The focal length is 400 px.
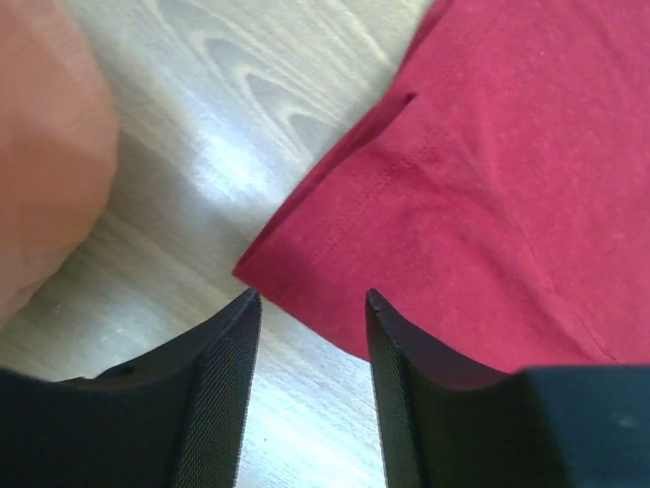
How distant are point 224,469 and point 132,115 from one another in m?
0.154

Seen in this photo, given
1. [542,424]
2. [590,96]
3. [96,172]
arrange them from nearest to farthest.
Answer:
[542,424] → [96,172] → [590,96]

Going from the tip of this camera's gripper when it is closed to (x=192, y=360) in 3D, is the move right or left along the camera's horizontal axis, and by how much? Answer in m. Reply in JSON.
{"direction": "left", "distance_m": 0.022}

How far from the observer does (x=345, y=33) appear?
0.657 ft

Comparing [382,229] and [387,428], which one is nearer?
[387,428]

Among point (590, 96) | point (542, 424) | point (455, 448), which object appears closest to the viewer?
point (542, 424)

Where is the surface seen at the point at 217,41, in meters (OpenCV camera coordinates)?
(-0.052, -0.098, 0.186)

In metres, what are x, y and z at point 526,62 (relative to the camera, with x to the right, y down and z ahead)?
(0.115, -0.107, 0.227)

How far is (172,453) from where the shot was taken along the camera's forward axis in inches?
2.65

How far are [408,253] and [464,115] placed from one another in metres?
0.083

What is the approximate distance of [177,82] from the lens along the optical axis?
0.183 metres

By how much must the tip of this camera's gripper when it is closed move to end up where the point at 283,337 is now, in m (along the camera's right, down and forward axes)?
(-0.016, 0.026, 0.053)

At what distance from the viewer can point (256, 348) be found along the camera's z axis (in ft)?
0.464

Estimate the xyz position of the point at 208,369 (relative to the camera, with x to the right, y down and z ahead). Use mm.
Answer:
(-26, 26, 86)

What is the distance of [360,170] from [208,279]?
93 mm

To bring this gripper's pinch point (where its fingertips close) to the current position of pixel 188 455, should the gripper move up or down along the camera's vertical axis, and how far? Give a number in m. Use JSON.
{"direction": "down", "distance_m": 0.020}

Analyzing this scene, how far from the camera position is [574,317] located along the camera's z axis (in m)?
0.247

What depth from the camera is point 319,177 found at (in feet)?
0.659

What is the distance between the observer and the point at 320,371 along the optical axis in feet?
0.683

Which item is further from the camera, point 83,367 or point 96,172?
point 83,367

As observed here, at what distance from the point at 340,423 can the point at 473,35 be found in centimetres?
22.4

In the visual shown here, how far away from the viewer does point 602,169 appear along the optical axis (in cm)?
24.5

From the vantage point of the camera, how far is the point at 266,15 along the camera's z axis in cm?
19.0

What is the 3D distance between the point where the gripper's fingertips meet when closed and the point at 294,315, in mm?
56

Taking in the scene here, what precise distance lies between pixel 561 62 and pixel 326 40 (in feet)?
0.470

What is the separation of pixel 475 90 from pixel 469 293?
0.373 ft

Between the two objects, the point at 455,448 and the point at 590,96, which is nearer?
the point at 455,448
